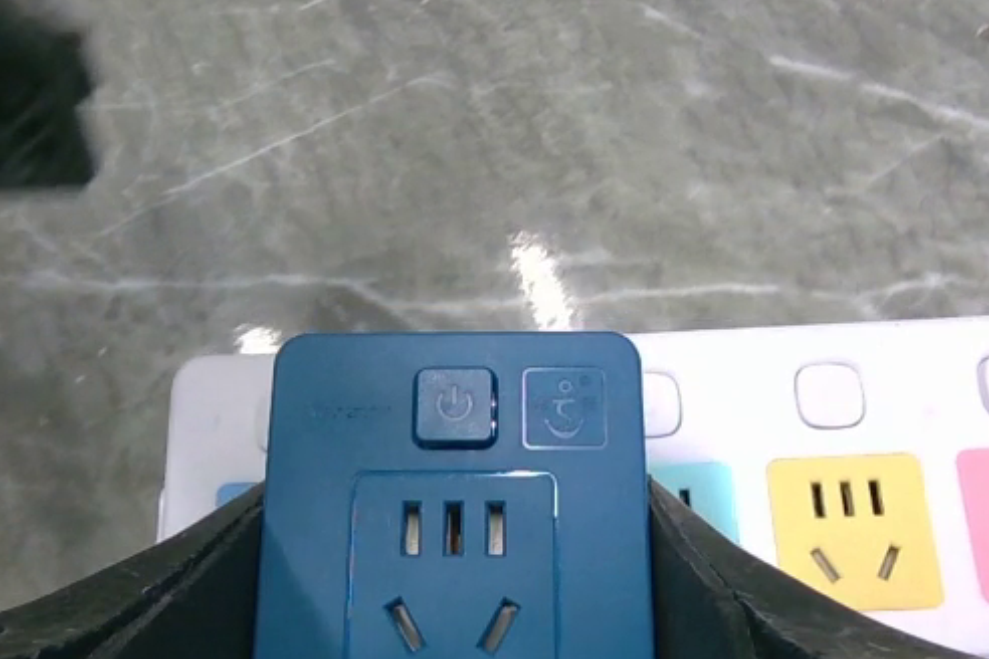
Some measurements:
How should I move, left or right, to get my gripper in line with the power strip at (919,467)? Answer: right
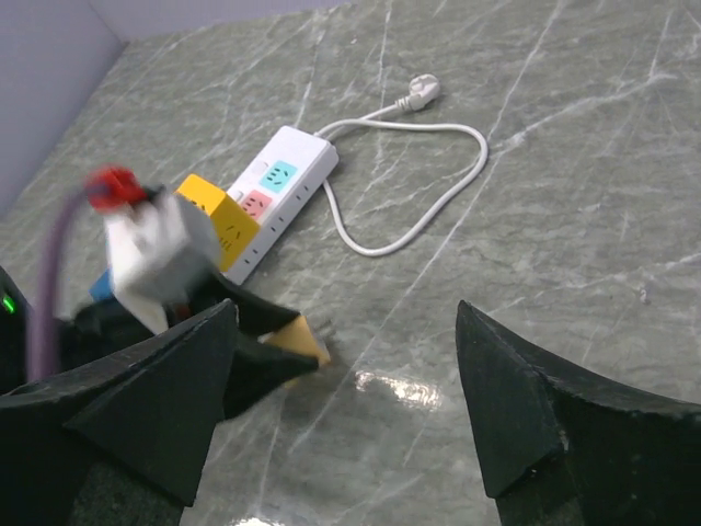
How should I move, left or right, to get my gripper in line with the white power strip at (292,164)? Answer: left
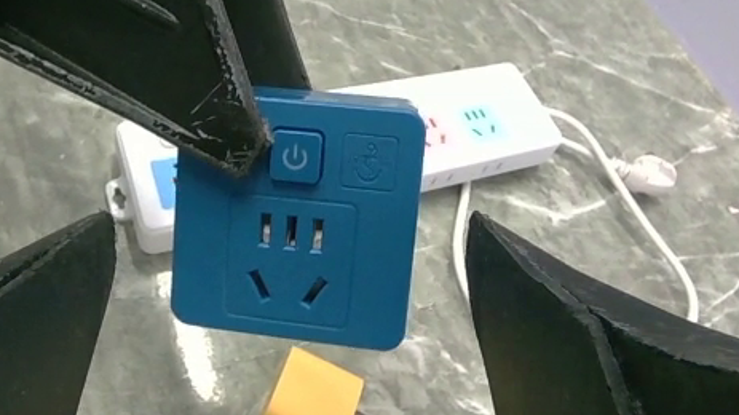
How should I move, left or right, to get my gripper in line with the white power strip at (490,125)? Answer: right
